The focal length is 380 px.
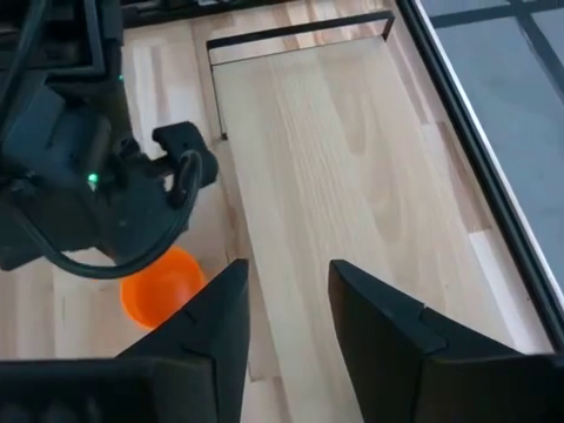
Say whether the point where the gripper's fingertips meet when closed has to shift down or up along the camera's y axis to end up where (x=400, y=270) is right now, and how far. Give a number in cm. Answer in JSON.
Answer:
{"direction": "down", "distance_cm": 3.5}

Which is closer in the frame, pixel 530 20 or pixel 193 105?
pixel 193 105

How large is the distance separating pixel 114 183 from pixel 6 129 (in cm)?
9.3

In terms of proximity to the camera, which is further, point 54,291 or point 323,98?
point 54,291

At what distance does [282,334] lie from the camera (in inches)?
12.71

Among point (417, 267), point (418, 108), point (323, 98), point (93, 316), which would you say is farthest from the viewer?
point (418, 108)

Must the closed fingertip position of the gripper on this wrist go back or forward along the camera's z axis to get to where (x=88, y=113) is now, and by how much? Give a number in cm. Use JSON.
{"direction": "forward", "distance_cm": 8.9}

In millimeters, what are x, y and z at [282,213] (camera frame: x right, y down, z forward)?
(0, 2, 361)

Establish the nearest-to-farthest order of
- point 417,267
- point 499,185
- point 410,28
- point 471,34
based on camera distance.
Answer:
point 417,267 → point 499,185 → point 410,28 → point 471,34

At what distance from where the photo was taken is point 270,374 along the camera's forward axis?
1.473 feet

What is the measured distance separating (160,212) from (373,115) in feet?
0.813

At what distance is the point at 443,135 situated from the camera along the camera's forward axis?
570mm

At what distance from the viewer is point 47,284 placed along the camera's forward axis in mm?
469

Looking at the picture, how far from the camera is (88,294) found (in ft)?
1.537

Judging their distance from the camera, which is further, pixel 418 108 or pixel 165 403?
pixel 418 108

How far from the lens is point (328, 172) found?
37.8 cm

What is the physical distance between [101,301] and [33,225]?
0.314m

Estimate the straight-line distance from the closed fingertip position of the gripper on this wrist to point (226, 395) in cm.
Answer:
4.6

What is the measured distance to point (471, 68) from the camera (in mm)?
1693

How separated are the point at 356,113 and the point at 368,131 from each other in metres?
0.023

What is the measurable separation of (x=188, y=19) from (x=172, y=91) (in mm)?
146

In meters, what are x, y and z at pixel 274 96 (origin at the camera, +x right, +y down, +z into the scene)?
(-0.008, -0.121, 0.406)

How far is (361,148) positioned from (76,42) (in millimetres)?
273

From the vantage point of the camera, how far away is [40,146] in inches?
6.61

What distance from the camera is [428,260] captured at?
0.353 m

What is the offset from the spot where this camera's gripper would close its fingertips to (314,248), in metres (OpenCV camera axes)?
(0.024, 0.015, 0.240)

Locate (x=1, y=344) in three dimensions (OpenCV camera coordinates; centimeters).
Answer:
(-33.7, 16.1, 44.2)
